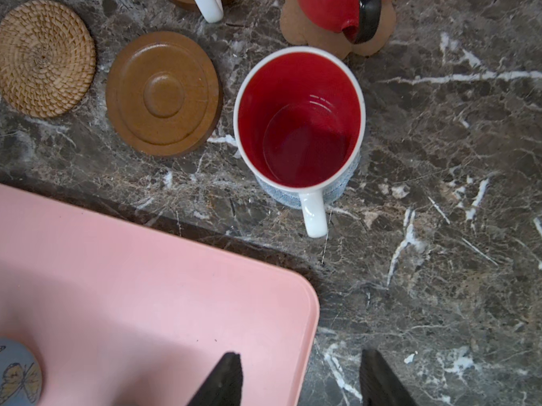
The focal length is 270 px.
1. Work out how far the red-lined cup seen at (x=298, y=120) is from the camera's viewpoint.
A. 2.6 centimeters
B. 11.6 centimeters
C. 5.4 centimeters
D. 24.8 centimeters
D
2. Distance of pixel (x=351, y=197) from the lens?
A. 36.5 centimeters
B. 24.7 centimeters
B
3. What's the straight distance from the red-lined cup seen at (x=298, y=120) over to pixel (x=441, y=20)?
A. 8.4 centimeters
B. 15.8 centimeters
B
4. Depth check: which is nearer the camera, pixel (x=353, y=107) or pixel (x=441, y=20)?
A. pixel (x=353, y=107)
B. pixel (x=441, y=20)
A
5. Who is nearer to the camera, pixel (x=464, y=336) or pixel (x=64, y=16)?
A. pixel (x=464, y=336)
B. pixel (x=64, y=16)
A
